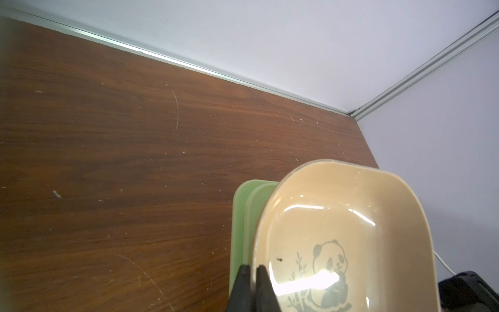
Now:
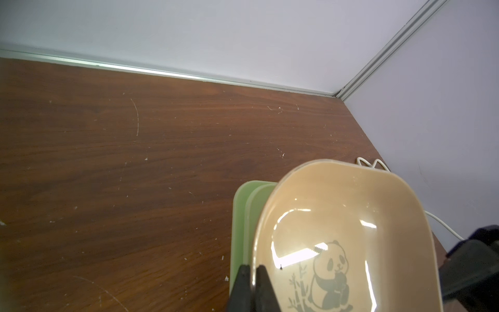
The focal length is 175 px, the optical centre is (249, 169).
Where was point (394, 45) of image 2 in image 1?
[415, 78]
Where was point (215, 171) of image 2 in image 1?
[242, 173]
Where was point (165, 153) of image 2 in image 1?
[200, 149]
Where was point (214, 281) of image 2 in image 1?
hidden
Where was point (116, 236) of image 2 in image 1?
[155, 223]
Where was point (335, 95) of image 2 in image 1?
[350, 114]
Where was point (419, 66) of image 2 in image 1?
[435, 103]
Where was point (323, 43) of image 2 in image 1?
[351, 65]
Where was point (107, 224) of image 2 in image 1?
[148, 210]
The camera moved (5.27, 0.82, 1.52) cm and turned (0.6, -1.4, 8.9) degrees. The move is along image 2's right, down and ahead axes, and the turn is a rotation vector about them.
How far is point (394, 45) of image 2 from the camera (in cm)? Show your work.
In image 1: (415, 78)
Lens distortion: small, but non-square pixels can throw off triangulation
Depth ≈ 54.7 cm
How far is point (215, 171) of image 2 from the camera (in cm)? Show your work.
In image 1: (242, 173)
Lens distortion: small
With the camera's turn undone = (242, 173) rotated by (-0.6, 1.4, -8.9) degrees = (247, 176)
Disparity in x = 247 - 215 = 32 px
Pixels from centre = 247 - 249 = -2 px
Depth = (focal length × move right - pixels from centre × move ahead) / disparity = (175 × 5.27 - (-2) × 1.52) / 32 = (922.25 - (-3.04)) / 32 = 925.29 / 32 = 28.9 cm
